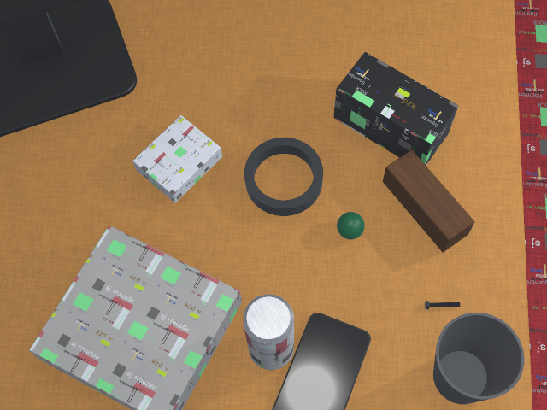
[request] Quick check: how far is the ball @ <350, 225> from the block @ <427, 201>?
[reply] 9.7 cm
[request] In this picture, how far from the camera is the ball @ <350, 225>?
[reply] 102.4 cm
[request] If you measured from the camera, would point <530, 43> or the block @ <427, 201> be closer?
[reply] the block @ <427, 201>
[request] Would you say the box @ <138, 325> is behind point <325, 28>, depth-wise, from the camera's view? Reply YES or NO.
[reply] NO
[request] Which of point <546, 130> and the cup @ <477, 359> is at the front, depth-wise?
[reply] the cup @ <477, 359>
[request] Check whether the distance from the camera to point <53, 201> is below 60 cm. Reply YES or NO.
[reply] NO
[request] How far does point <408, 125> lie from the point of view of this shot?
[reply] 102.6 cm
